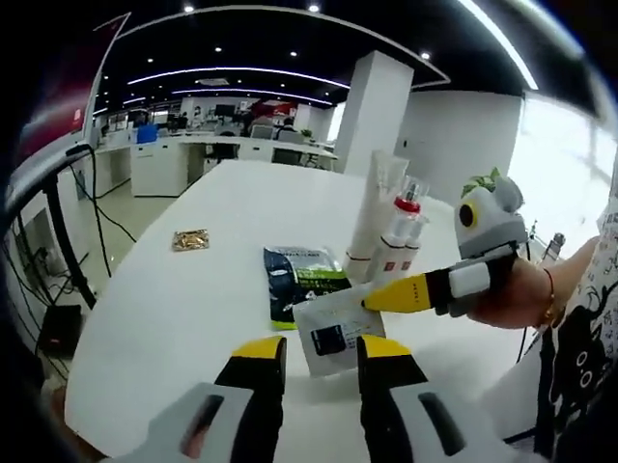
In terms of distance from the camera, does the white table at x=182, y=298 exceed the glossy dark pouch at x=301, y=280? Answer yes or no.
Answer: no
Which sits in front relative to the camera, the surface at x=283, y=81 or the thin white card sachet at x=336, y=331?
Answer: the thin white card sachet at x=336, y=331
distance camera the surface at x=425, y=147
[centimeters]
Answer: 256.9 centimeters
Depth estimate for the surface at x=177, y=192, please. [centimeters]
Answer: 203.6 centimeters
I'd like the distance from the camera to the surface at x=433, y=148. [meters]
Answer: 2.426 meters
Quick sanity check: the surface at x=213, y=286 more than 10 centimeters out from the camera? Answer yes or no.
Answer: yes
